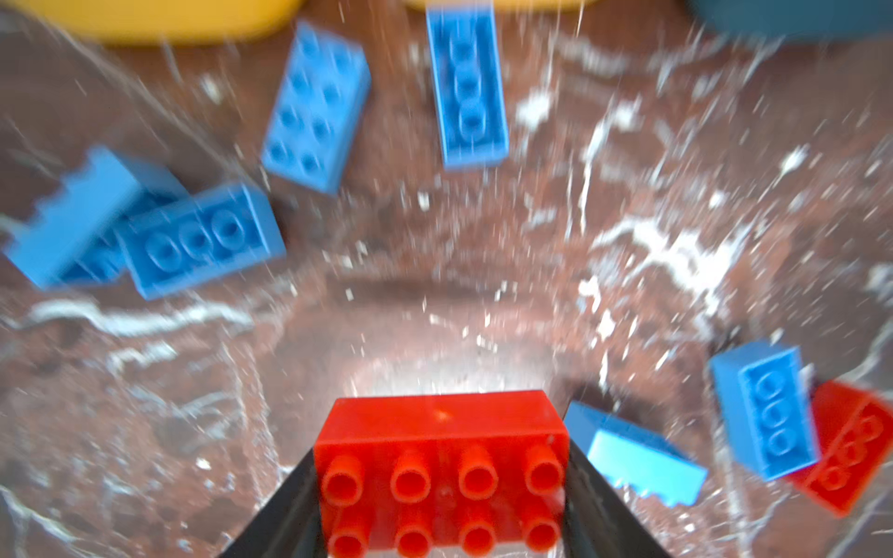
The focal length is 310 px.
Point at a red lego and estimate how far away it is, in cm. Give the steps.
Pixel: (438, 469)
Opposite edges: (318, 481), (565, 471)
Apparent size = sqrt((565 - 318)^2 + (481 - 471)^2) = 247 px
Actual size ≈ 5.8 cm
Distance = focal length * actual size / apparent size = 310 * 5.8 / 247 = 7.3 cm
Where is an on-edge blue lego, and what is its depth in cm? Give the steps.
Pixel: (463, 28)
Opposite edges: (435, 90), (502, 82)
Apparent size = sqrt((502 - 435)^2 + (90 - 82)^2) = 67 px
Actual size ≈ 3.2 cm
Distance = focal length * actual size / apparent size = 310 * 3.2 / 67 = 14.8 cm
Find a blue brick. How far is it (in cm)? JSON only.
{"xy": [761, 392], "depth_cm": 17.4}
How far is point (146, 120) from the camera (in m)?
0.165
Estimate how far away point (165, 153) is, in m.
0.167
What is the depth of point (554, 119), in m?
0.176
